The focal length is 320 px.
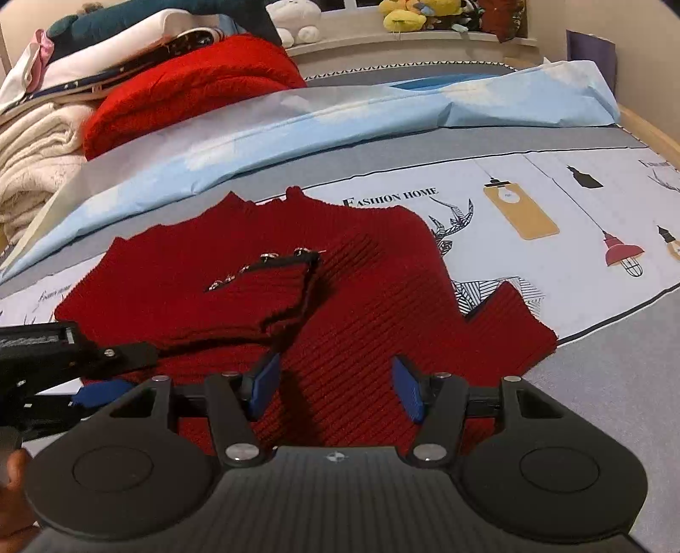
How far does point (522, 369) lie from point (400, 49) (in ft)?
3.865

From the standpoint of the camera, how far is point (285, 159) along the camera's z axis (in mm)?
537

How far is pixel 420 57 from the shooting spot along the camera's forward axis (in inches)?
37.17

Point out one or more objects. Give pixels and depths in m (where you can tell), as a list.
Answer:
- red sweater (264, 289)
- printed bedsheet (553, 200): 0.344 m

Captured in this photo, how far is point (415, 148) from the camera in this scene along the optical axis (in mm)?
485

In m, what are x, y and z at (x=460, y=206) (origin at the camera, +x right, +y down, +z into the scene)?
(0.153, -0.098, 0.365)

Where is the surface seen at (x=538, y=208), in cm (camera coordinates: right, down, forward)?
(25.7, -9.8, 33.9)

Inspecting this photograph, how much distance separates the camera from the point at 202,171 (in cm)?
56.2

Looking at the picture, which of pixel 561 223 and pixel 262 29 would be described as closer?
pixel 561 223

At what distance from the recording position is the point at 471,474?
4.8cm

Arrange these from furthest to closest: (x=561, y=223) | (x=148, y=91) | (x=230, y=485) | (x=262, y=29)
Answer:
(x=262, y=29) → (x=148, y=91) → (x=561, y=223) → (x=230, y=485)

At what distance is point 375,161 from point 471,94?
0.323 metres

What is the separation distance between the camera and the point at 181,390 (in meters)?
0.085

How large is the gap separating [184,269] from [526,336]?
1.200ft

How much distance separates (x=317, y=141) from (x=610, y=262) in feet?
1.626

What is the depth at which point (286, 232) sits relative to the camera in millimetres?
356

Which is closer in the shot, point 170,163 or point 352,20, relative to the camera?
point 170,163

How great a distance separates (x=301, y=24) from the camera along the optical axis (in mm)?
885
